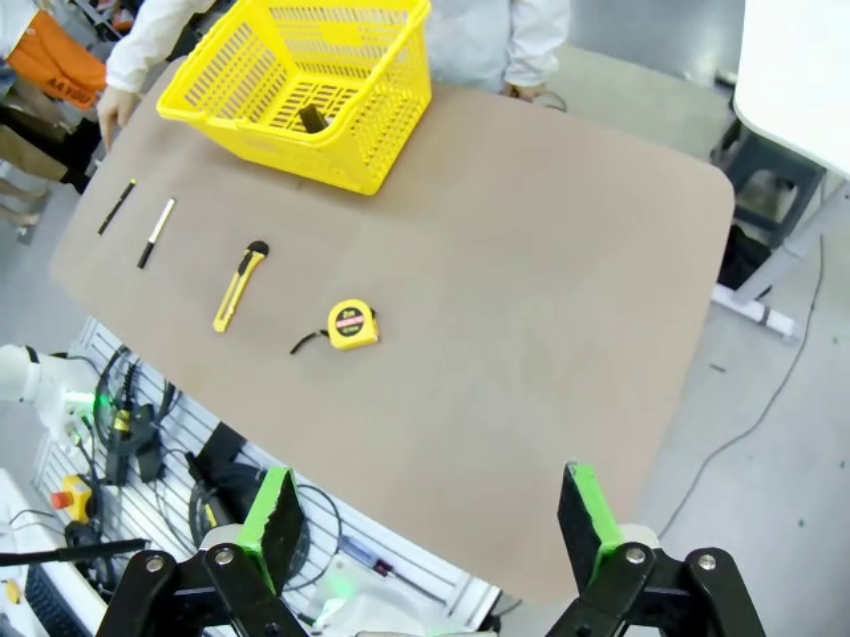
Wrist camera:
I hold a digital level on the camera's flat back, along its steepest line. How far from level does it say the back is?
22°
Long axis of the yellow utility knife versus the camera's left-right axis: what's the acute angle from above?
62°
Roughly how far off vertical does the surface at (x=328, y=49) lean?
7°
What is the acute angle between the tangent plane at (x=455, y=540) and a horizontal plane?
0°
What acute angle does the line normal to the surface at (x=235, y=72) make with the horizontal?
8°
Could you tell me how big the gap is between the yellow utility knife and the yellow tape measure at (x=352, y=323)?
11.7 cm
